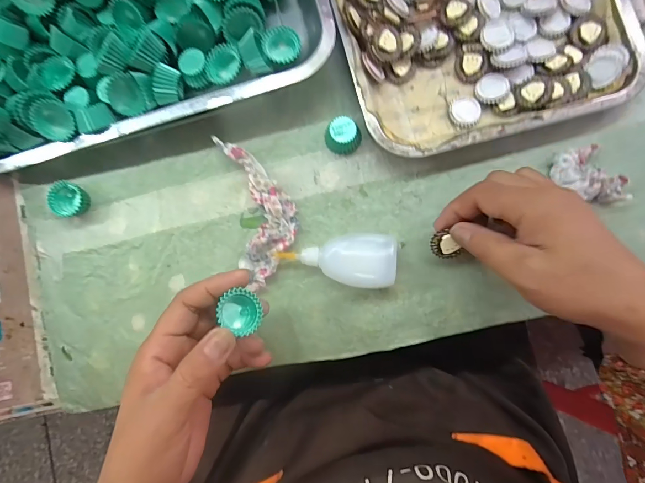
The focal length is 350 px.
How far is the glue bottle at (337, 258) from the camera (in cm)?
29.8
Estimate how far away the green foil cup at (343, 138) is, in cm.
31.1
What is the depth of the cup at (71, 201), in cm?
32.2
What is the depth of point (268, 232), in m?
0.305
